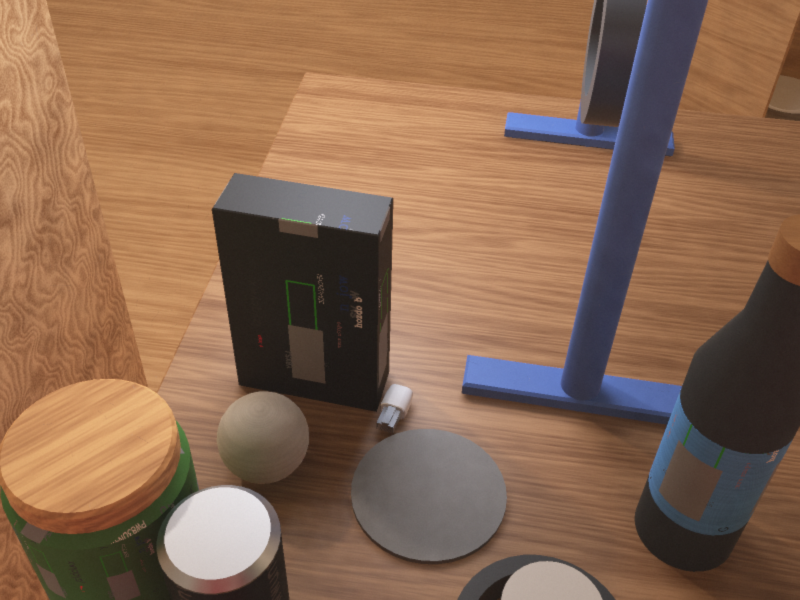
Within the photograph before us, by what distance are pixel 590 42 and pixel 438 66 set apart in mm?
1777

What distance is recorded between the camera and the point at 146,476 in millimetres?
379

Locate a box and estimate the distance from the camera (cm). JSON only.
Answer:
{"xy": [307, 288], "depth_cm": 53.1}

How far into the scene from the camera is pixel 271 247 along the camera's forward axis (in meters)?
0.51

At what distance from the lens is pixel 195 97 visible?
7.241 feet

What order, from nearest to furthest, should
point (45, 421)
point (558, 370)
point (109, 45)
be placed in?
point (45, 421), point (558, 370), point (109, 45)

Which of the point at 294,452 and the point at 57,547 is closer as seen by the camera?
the point at 57,547

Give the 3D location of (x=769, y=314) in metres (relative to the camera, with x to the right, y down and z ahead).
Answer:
(0.168, 0.007, 0.398)

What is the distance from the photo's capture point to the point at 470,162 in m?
0.82

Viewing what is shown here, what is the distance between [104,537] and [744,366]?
11.86 inches

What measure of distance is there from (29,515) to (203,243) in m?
1.46

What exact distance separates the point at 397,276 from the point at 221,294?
0.14 m

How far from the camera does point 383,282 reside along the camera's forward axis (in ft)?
1.75

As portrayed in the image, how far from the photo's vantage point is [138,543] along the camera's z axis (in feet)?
1.27

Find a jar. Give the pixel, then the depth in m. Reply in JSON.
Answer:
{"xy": [95, 488], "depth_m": 0.374}

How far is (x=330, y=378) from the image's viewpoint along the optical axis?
0.58 m

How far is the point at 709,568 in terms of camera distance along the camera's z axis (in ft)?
1.69

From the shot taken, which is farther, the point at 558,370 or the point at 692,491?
the point at 558,370

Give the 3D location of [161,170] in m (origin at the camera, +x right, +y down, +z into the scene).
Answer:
(-0.538, -0.292, 1.977)
